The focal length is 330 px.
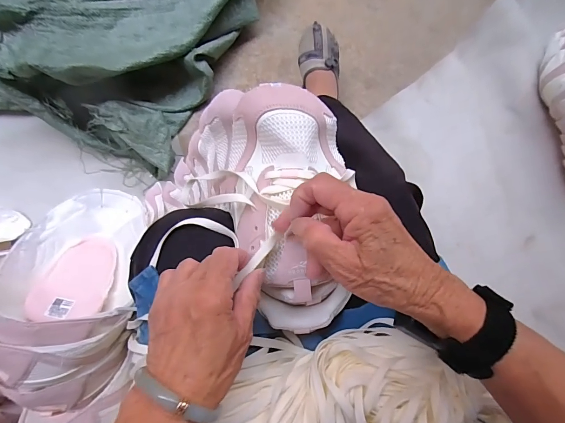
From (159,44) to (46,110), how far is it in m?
0.256

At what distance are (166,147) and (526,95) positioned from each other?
0.796 metres

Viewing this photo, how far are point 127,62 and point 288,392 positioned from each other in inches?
24.88

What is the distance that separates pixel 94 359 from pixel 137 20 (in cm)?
61.8

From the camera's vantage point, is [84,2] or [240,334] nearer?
[240,334]

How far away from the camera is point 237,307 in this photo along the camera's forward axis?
0.255 meters

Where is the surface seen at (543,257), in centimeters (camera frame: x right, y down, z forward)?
(57.5, 10.2, 71.7)

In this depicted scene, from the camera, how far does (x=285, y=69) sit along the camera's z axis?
30.58 inches

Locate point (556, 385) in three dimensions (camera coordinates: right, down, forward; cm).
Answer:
(16.9, 10.7, 19.8)

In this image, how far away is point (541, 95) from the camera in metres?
0.737

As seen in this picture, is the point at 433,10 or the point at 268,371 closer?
the point at 268,371

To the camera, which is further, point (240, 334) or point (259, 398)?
point (259, 398)

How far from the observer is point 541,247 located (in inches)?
28.39

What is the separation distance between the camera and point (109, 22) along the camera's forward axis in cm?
65.6

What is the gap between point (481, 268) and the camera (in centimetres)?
70.9

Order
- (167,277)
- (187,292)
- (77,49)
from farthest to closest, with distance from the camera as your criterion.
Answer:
1. (77,49)
2. (167,277)
3. (187,292)

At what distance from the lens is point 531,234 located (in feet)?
2.390

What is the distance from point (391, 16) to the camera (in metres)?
0.801

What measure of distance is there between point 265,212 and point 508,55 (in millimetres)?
768

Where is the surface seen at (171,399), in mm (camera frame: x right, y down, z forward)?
(-70, 120, 210)

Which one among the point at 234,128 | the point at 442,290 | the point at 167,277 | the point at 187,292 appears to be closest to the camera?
the point at 442,290

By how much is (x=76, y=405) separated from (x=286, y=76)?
71.2 centimetres

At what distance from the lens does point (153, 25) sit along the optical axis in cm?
67.4
